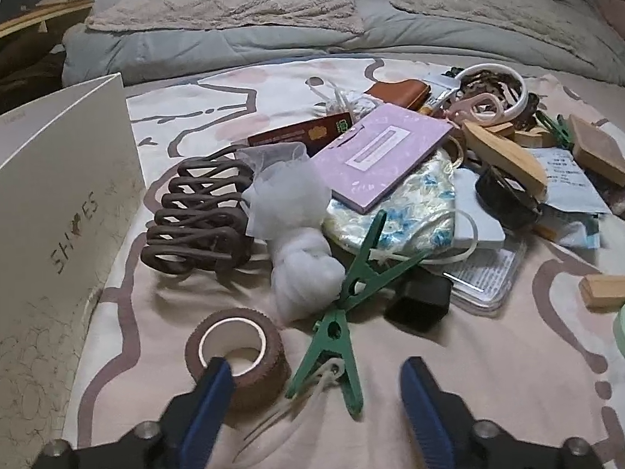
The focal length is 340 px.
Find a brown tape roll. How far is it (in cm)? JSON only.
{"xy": [242, 336], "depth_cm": 14.3}
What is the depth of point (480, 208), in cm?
18.7
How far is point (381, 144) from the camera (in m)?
0.208
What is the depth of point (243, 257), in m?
0.178
